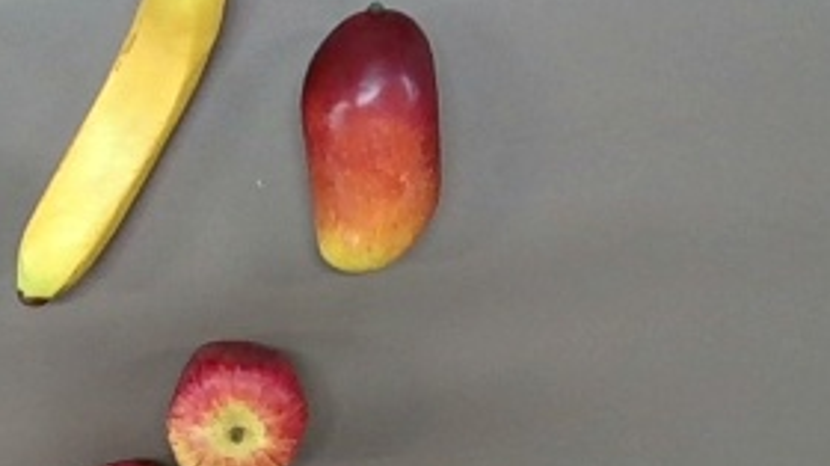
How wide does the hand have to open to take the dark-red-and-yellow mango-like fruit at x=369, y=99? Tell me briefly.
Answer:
59 millimeters wide.
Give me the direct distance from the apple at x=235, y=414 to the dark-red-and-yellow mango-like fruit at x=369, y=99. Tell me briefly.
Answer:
Straight line: 155 millimeters.
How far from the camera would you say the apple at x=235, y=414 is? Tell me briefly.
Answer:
I'd say 528 millimeters.
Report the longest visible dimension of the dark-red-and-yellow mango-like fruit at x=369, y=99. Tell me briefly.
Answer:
I'd put the dark-red-and-yellow mango-like fruit at x=369, y=99 at 118 millimeters.
